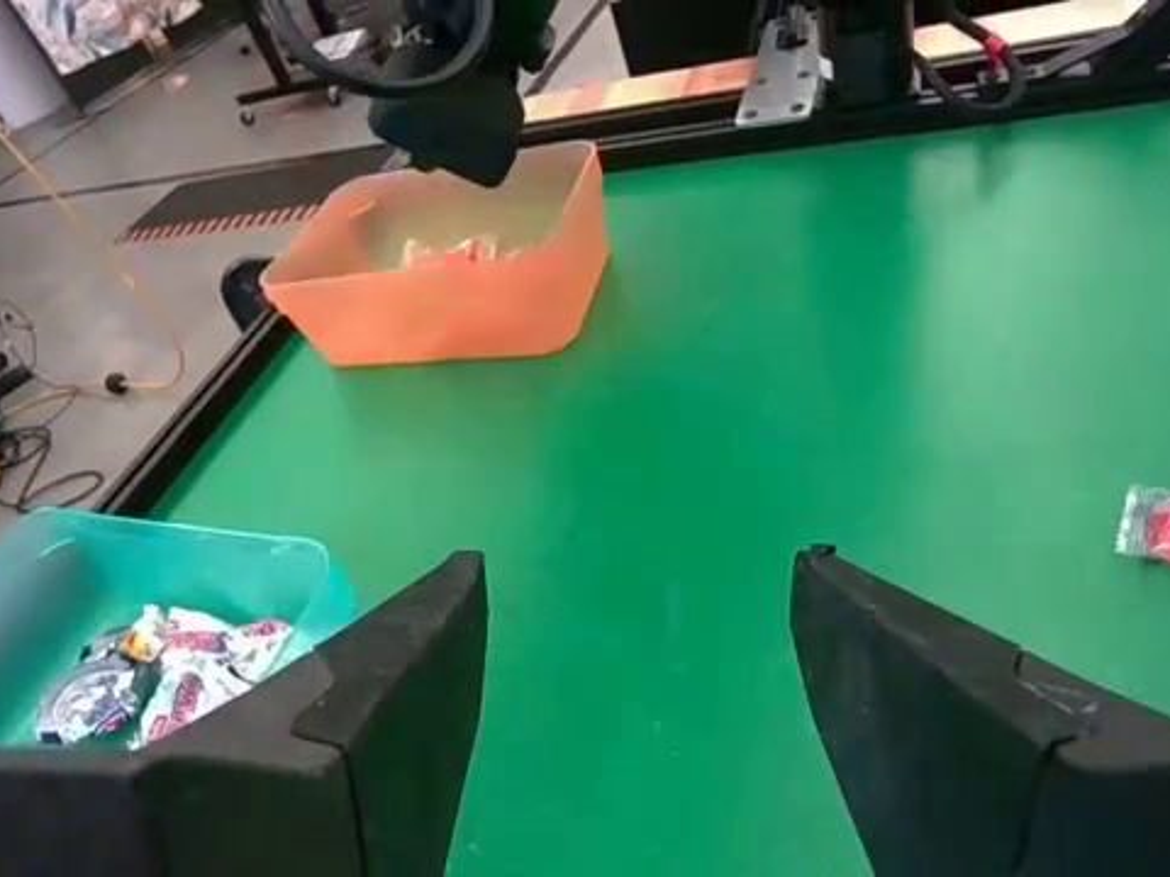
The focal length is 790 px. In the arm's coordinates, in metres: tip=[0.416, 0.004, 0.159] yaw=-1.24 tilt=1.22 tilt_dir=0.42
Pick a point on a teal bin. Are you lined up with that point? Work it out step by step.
Teal bin: at (62, 583)
Spot straight below the gripper: below the image
Error right in the image ~ -0.284 m
Error up in the image ~ 0.161 m
Image right, in the arm's axes = (cos(yaw), sin(yaw)) = (cos(-1.24), sin(-1.24)) = (0.325, -0.946)
Image up, in the arm's axes = (-sin(yaw), cos(yaw)) = (0.946, 0.325)
Move = error right * image right + error up * image up = -0.284 * (0.325, -0.946) + 0.161 * (0.946, 0.325) = (0.060, 0.321) m
Target = tip + move = (0.416, 0.004) + (0.060, 0.321) = (0.476, 0.325) m
Distance to move = sqrt(0.060**2 + 0.321**2) = 0.327 m
Lined up (within 0.02 m)? 0.327 >= 0.02, so no
